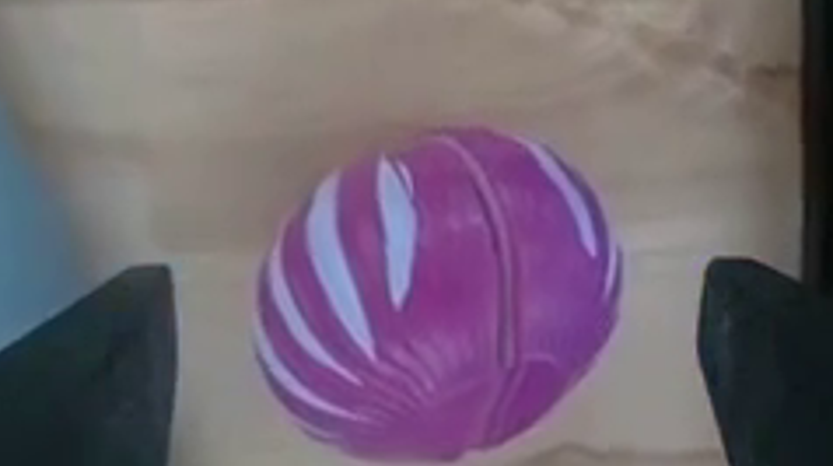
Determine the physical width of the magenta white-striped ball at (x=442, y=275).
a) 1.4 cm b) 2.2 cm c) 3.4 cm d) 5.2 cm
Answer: d) 5.2 cm
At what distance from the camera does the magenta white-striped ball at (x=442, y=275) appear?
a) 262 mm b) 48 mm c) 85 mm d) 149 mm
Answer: d) 149 mm
